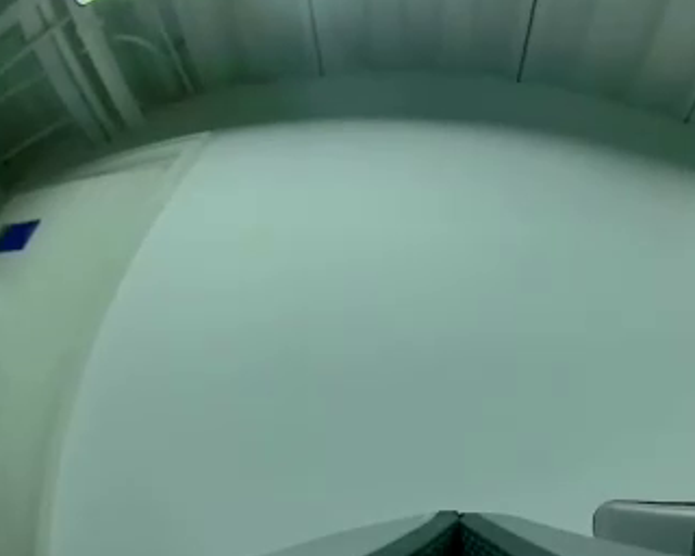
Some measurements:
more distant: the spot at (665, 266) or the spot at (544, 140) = the spot at (544, 140)
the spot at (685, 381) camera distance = 0.314 m
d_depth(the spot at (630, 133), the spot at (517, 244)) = 0.208 m
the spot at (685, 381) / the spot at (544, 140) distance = 0.672 m
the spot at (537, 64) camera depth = 0.933 m
